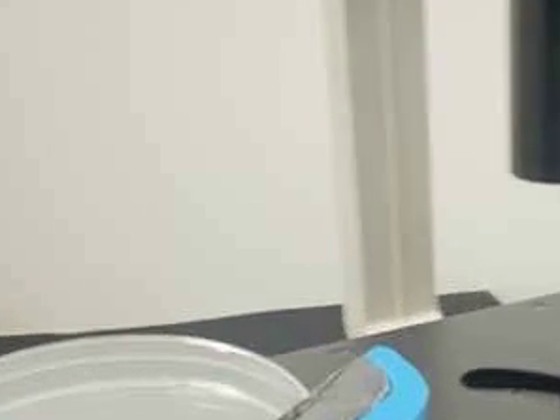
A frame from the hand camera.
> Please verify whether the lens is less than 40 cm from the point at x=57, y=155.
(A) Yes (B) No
B
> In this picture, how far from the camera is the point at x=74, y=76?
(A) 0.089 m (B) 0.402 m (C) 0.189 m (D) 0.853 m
D
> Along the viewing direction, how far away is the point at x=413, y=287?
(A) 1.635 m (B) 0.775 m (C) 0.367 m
C
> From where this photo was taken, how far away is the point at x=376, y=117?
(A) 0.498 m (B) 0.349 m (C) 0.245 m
B
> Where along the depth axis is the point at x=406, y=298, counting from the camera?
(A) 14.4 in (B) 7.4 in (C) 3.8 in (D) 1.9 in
A
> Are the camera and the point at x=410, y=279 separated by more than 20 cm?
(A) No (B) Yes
B
